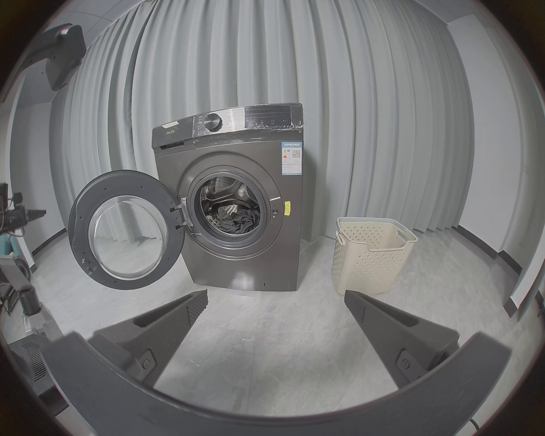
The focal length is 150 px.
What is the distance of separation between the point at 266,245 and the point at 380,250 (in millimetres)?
499

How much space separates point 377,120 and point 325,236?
1.009 metres

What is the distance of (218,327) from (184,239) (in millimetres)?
443

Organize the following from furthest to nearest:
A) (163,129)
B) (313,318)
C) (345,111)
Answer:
1. (345,111)
2. (313,318)
3. (163,129)

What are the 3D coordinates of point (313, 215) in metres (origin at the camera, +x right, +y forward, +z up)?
(0.311, 1.093, 0.014)

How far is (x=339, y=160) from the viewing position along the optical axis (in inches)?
37.58

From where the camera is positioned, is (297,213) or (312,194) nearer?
(297,213)

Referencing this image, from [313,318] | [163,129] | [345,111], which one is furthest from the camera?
[345,111]

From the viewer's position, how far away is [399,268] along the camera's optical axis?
574mm

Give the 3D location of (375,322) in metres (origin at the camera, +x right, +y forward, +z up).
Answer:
(0.059, 0.062, -0.060)

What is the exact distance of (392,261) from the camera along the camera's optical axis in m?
0.560

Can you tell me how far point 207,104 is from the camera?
825mm

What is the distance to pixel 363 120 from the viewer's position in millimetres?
809

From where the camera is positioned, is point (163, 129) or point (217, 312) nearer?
point (163, 129)

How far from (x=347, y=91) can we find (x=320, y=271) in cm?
121.1

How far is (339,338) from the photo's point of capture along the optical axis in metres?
0.479

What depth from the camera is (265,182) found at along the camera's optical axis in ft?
1.697

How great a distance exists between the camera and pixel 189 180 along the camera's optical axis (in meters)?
0.530

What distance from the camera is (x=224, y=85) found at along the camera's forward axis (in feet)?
2.405

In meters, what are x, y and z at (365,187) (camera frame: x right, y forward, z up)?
(0.709, 0.997, 0.226)

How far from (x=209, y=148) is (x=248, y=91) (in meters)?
0.655

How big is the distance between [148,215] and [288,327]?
73.9 centimetres

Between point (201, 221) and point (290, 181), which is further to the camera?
point (201, 221)
